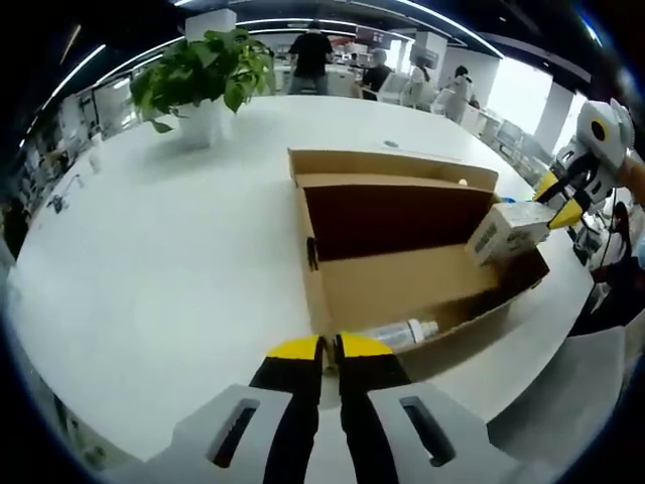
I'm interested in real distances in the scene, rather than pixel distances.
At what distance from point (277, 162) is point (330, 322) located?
0.354 metres

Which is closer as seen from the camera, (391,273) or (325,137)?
(391,273)

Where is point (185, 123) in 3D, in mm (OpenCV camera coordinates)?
(-340, -275, 360)

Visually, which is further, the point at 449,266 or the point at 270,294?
the point at 449,266

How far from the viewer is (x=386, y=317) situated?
20.7 centimetres

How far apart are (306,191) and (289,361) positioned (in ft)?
0.498

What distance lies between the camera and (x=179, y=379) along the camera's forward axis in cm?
13.5

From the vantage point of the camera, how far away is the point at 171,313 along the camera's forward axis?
17.8 centimetres

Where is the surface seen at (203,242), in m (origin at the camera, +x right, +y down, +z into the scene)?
(-0.168, 0.003, 0.245)

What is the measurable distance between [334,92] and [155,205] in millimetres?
2952

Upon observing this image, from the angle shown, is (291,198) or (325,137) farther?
(325,137)

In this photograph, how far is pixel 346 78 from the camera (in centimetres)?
230.1

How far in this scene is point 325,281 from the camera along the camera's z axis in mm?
228

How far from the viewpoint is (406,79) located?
2.058 metres

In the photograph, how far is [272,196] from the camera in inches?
12.51

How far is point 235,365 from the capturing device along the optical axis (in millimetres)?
159

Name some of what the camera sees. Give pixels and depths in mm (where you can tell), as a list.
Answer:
- potted plant [202, 71]
- long white table [152, 272]: 204 mm

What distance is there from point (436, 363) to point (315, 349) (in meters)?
0.164
